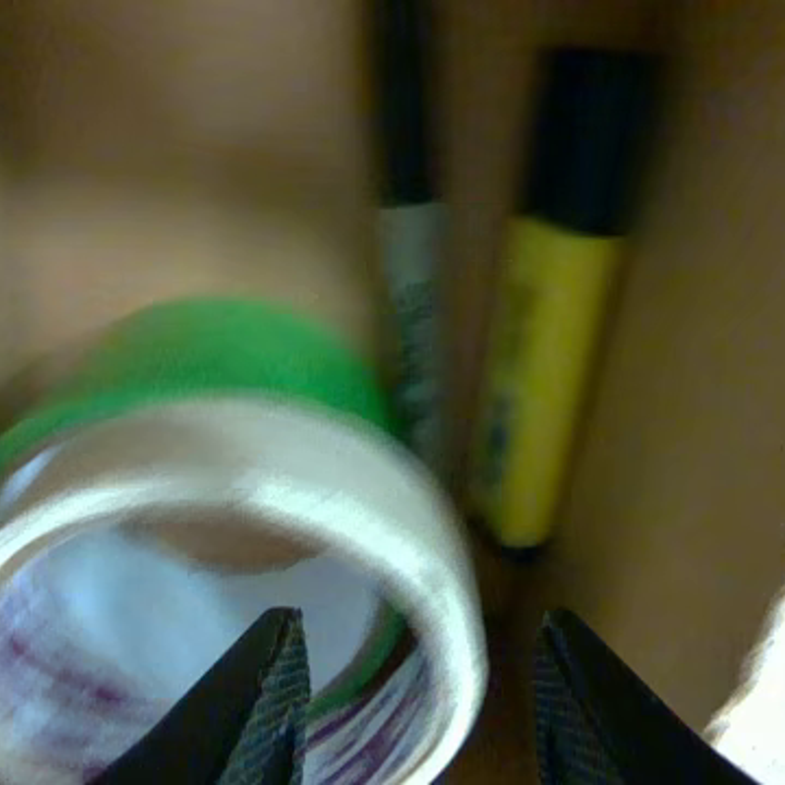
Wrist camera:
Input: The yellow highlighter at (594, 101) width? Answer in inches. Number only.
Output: 0.9
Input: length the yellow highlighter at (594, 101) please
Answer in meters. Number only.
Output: 0.112
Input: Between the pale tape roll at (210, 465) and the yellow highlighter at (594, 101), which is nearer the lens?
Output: pale tape roll
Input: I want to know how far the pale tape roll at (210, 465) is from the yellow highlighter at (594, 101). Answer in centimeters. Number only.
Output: 9.3
